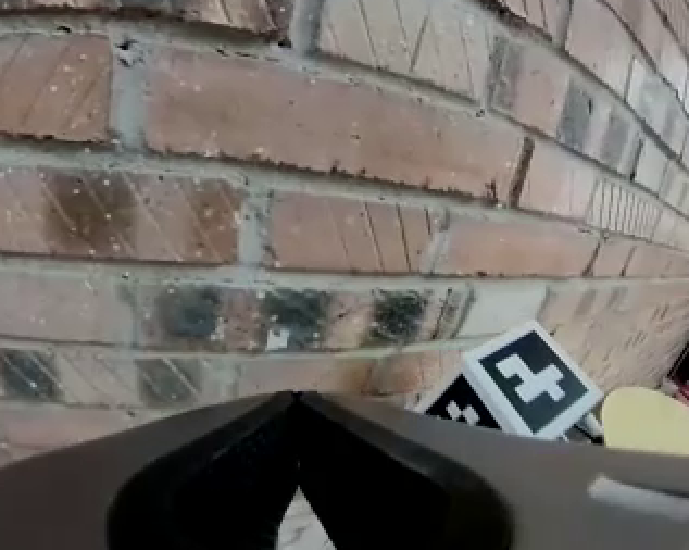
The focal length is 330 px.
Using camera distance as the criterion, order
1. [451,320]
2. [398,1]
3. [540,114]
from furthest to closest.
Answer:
[451,320]
[540,114]
[398,1]

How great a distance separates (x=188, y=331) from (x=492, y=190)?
0.730 ft

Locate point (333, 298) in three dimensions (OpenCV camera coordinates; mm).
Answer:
(-7, 16, 213)

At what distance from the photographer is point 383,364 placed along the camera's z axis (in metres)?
0.27

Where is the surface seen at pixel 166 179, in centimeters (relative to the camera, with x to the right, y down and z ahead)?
(-8.4, -4.5, 13.7)

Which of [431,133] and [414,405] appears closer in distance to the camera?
[431,133]

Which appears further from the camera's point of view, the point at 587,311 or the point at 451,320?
the point at 587,311

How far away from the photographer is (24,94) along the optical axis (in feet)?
0.29

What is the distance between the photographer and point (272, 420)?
89 millimetres

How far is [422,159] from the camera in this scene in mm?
186

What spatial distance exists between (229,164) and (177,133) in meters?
0.03

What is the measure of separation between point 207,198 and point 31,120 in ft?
0.31

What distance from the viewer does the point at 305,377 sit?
0.24m

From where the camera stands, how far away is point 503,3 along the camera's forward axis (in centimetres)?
15.4

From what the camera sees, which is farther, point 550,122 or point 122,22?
point 550,122

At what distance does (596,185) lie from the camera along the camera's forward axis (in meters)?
0.28

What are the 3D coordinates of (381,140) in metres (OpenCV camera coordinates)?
(0.022, -0.073, 0.171)

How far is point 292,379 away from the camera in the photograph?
0.24m

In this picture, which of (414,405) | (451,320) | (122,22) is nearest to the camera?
(122,22)

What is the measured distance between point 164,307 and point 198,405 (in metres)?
0.09

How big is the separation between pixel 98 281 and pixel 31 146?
78mm

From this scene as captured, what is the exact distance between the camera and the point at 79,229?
0.426ft

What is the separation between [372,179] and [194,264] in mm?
110
